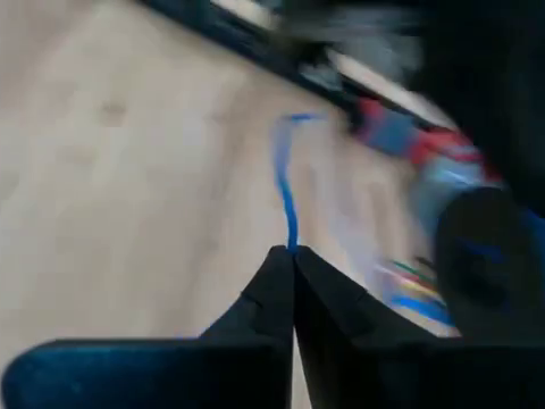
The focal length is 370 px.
Is the surface at (x=8, y=208) out past 20 in from the camera? Yes or no?
No.
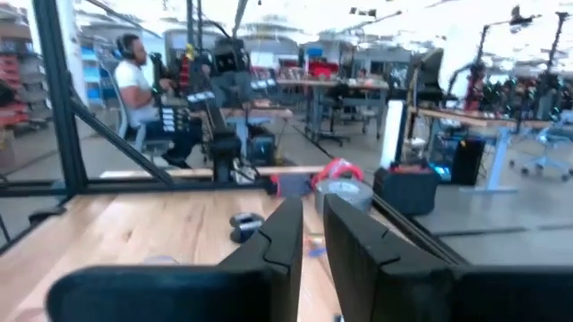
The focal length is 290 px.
Is the surface at (x=336, y=147) out past 100 in from the camera? Yes or no?
Yes.
